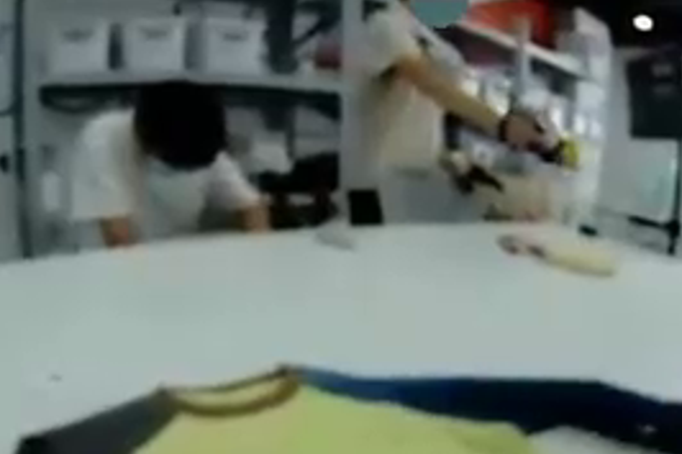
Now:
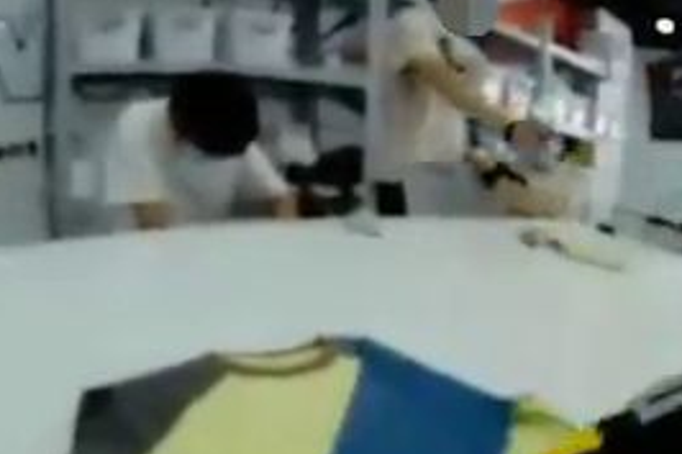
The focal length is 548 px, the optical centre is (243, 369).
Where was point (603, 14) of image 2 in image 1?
[581, 13]
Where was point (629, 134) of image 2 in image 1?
[609, 133]
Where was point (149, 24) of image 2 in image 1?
[119, 34]
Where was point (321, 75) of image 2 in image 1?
[296, 81]
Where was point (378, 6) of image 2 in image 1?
[351, 10]
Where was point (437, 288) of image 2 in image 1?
[409, 303]
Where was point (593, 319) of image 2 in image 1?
[576, 331]
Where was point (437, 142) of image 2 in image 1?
[411, 147]
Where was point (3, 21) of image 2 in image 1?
out of view
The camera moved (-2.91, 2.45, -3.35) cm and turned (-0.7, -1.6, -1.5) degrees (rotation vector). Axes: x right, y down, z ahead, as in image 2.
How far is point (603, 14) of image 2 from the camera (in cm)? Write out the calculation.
Match in image 1: (581, 13)
Lens distortion: too large to triangulate
Depth by eye: about 343.3 cm
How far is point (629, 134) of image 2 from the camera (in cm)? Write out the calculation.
Match in image 1: (609, 133)
Lens distortion: too large to triangulate
Depth by eye: about 396.3 cm
